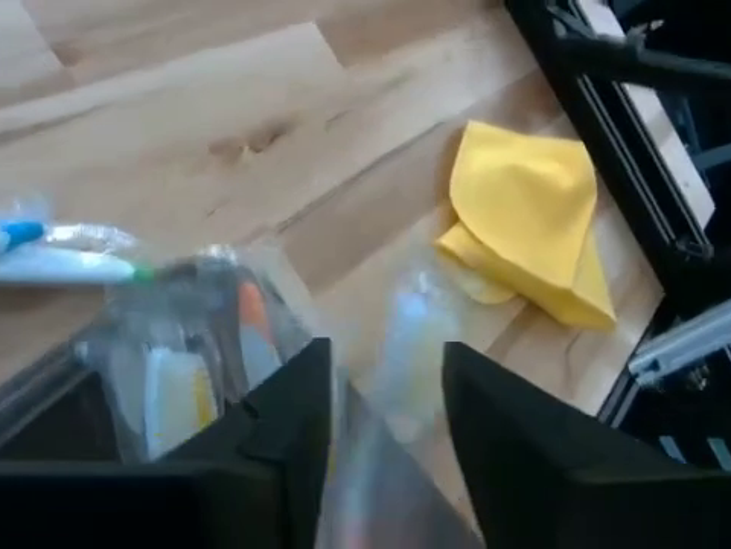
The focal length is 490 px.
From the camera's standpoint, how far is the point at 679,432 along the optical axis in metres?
0.499

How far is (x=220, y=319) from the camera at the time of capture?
0.134m

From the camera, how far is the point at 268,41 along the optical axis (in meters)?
0.267

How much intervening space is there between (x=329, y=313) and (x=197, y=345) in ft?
0.389

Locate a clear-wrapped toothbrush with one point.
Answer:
(408, 327)

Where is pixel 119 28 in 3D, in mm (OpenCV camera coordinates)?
(-113, -113, 220)

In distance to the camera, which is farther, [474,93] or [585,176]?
[474,93]

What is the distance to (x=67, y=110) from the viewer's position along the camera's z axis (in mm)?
198

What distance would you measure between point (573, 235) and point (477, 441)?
0.277 m

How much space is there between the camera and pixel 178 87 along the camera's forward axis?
23.0 cm

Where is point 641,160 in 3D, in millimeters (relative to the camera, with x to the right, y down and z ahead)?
(247, -102, 454)

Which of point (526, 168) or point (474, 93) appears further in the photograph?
point (474, 93)

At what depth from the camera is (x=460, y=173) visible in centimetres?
31.5

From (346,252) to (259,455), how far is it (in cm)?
20.7

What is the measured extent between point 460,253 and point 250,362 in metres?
0.190

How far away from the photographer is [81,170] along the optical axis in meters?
0.196

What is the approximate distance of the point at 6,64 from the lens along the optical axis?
18.9 centimetres

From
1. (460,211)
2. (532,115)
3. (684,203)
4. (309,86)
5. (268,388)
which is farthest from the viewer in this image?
(684,203)
